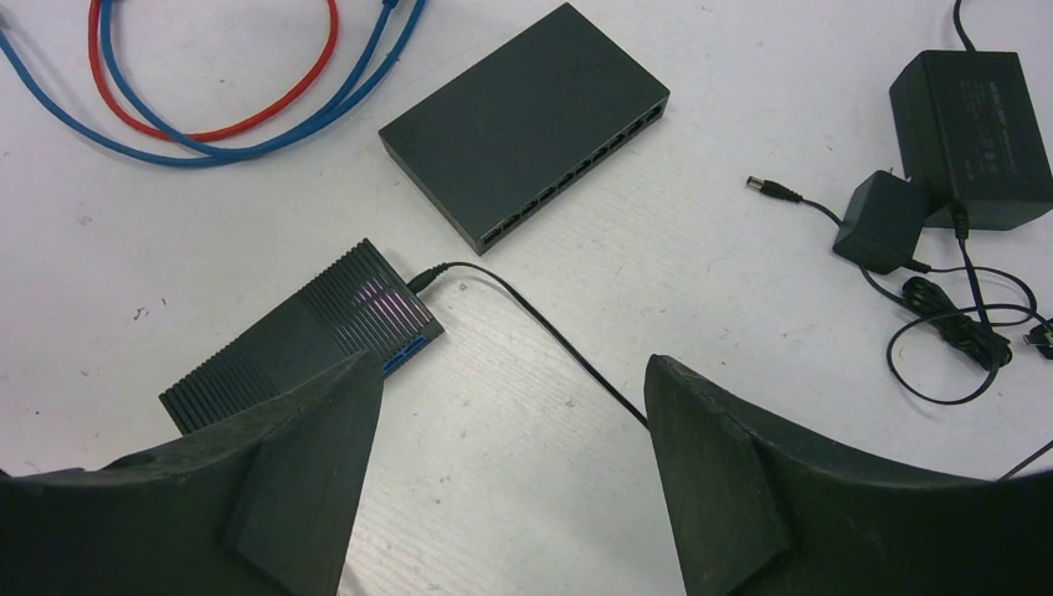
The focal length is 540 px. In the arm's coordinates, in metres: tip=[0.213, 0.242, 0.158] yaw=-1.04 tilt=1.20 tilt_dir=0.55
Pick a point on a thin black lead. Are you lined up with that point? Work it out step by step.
Thin black lead: pixel (556, 335)
Where the gripper would land if lowered straight down: (528, 422)
Offset right in the picture ≈ 0.016 m
Offset up in the picture ≈ 0.050 m
Picture right, in the arm's axes = (cos(yaw), sin(yaw)) = (cos(-1.04), sin(-1.04)) = (0.506, -0.862)
Picture up, in the arm's axes = (-sin(yaw), cos(yaw)) = (0.862, 0.506)
Move = offset right * picture right + offset up * picture up = 0.016 * (0.506, -0.862) + 0.050 * (0.862, 0.506) = (0.051, 0.012) m
Target = tip + move = (0.213, 0.242) + (0.051, 0.012) = (0.264, 0.254) m
Length of the move = sqrt(0.051^2 + 0.012^2) = 0.052 m
Lined up (within 0.02 m)? 0.052 >= 0.02, so no
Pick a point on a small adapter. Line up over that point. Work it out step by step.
Small adapter: pixel (884, 221)
Where the gripper would land if lowered straight down: (528, 422)
Offset right in the picture ≈ 0.203 m
Offset up in the picture ≈ 0.108 m
Picture right, in the arm's axes = (cos(yaw), sin(yaw)) = (cos(-1.04), sin(-1.04)) = (0.506, -0.862)
Picture up, in the arm's axes = (-sin(yaw), cos(yaw)) = (0.862, 0.506)
Move = offset right * picture right + offset up * picture up = 0.203 * (0.506, -0.862) + 0.108 * (0.862, 0.506) = (0.196, -0.120) m
Target = tip + move = (0.213, 0.242) + (0.196, -0.120) = (0.409, 0.122) m
Length of the move = sqrt(0.196^2 + (-0.120)^2) = 0.230 m
Lined up already (within 0.02 m)? 0.230 >= 0.02, so no
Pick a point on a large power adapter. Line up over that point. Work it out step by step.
Large power adapter: pixel (975, 123)
Where the gripper would land if lowered straight down: (528, 422)
Offset right in the picture ≈ 0.263 m
Offset up in the picture ≈ 0.167 m
Picture right, in the arm's axes = (cos(yaw), sin(yaw)) = (cos(-1.04), sin(-1.04)) = (0.506, -0.862)
Picture up, in the arm's axes = (-sin(yaw), cos(yaw)) = (0.862, 0.506)
Move = offset right * picture right + offset up * picture up = 0.263 * (0.506, -0.862) + 0.167 * (0.862, 0.506) = (0.277, -0.142) m
Target = tip + move = (0.213, 0.242) + (0.277, -0.142) = (0.490, 0.100) m
Length of the move = sqrt(0.277^2 + (-0.142)^2) = 0.311 m
Lined up already (within 0.02 m)? 0.311 >= 0.02, so no
